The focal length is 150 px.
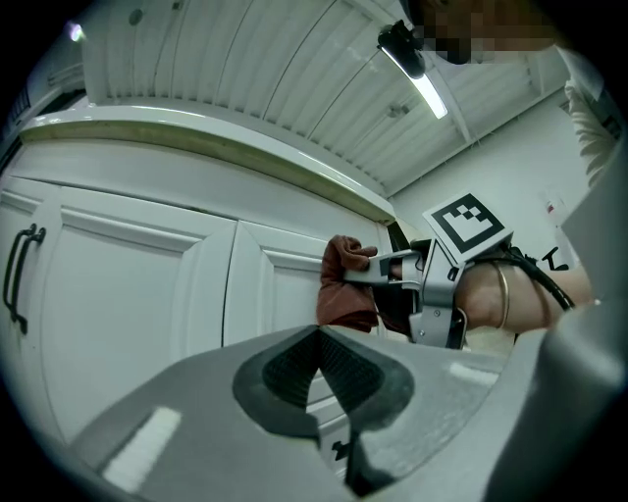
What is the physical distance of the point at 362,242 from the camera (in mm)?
288

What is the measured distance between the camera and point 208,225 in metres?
0.14

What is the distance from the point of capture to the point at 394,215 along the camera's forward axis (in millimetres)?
344

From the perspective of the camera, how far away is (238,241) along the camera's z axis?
0.518 ft

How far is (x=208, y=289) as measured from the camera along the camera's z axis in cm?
12.6

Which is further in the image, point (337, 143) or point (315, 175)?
point (337, 143)

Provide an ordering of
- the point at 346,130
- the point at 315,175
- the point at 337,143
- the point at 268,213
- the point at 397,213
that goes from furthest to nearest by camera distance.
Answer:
the point at 397,213 → the point at 337,143 → the point at 346,130 → the point at 315,175 → the point at 268,213

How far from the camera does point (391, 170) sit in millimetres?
2361

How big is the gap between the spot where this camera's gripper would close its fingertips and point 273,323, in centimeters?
7.6

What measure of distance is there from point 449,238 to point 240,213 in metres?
0.23

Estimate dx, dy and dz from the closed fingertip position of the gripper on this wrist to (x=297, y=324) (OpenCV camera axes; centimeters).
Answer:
(-2.8, 3.7, 6.0)

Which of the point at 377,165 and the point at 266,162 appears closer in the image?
the point at 266,162

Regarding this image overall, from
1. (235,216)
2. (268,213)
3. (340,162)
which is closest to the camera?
(235,216)

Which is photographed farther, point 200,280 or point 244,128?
point 244,128

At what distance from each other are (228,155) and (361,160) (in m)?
2.67

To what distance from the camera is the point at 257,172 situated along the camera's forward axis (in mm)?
207

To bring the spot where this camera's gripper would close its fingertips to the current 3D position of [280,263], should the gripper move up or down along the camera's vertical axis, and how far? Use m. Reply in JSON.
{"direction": "up", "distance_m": 0.038}

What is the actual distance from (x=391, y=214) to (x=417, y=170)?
114.57 inches

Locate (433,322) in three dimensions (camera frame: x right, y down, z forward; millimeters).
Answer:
(113, 68, 110)

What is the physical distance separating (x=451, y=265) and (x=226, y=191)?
0.26 m

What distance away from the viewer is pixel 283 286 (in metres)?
0.18

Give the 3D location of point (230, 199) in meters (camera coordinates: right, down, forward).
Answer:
(-0.108, -0.066, 0.169)

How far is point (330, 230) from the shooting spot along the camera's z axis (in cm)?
24.8

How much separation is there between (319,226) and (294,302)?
124mm

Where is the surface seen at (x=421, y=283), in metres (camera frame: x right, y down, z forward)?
(0.095, 0.029, 0.113)

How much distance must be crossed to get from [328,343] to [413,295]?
118 mm

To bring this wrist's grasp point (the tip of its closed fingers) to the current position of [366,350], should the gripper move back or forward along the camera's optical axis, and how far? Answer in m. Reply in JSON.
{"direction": "back", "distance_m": 0.042}
